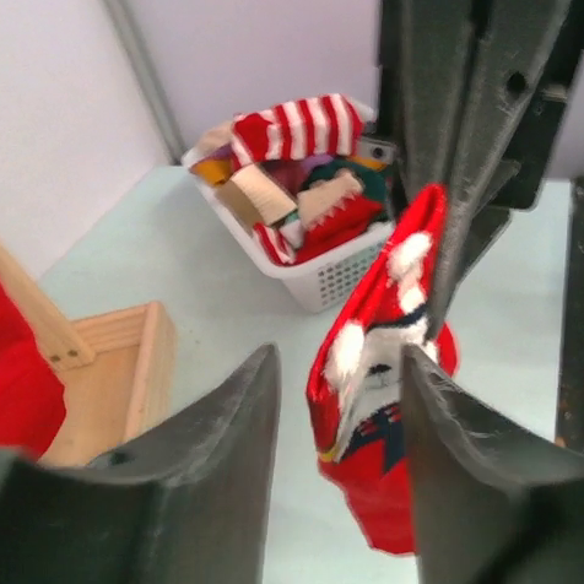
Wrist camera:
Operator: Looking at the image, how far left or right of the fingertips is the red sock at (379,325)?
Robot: right 1.1 cm
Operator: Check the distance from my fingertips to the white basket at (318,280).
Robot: around 41.4 cm
